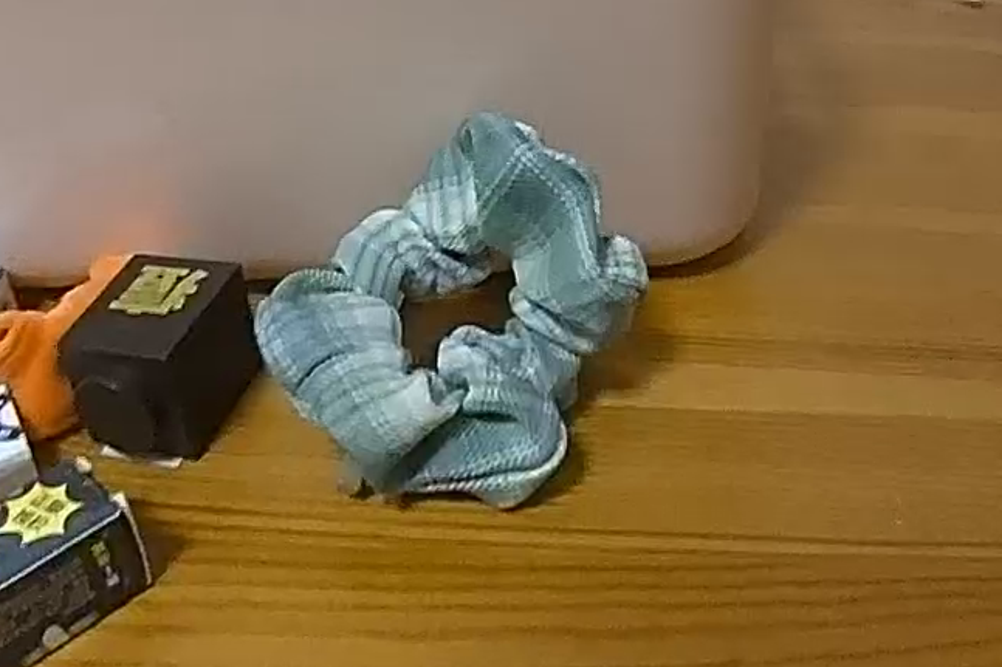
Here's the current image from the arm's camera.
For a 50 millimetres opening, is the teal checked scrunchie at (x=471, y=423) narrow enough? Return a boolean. False
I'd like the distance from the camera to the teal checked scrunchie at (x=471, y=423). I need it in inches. 9.7 inches.
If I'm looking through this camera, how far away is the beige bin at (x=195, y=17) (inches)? 10.1 inches.
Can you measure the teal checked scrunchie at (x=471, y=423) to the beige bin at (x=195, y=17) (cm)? 11.9 centimetres.
